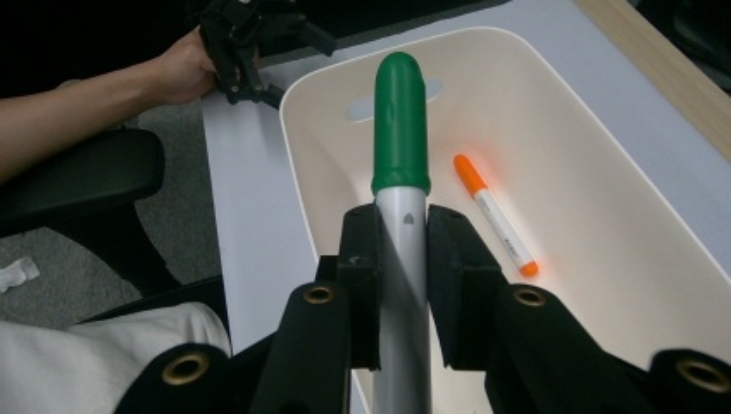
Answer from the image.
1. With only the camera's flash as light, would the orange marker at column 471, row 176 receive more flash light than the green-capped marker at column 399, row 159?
No.
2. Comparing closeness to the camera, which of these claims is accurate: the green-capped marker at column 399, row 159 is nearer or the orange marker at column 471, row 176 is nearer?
The green-capped marker is nearer.
